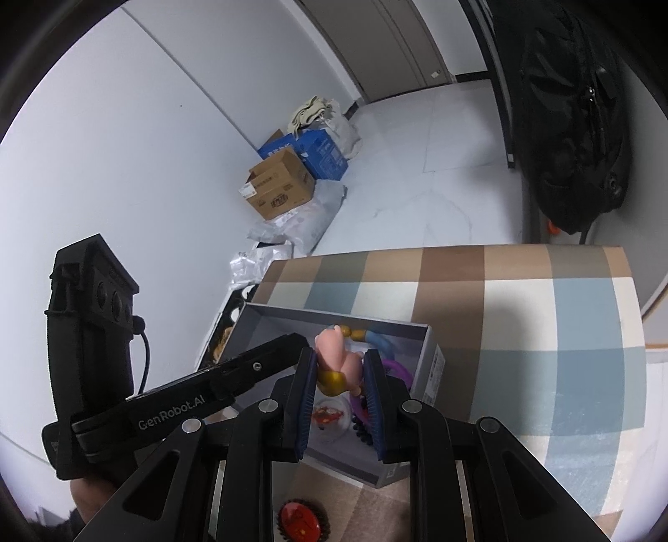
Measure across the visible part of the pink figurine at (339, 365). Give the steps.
Physical size ≈ 3.2 cm
Edge pixels: (335, 325), (342, 392)
Apparent size = √((342 − 335)² + (392 − 325)²) = 67 px
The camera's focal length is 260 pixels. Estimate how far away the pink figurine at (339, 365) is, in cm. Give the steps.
Depth = focal length × physical size ÷ apparent size = 260 × 3.2 ÷ 67 = 12.4 cm
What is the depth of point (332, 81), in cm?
164.6
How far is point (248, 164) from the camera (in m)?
1.108
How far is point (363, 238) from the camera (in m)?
0.956
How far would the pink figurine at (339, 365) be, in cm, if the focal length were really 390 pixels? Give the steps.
Depth = focal length × physical size ÷ apparent size = 390 × 3.2 ÷ 67 = 18.6 cm
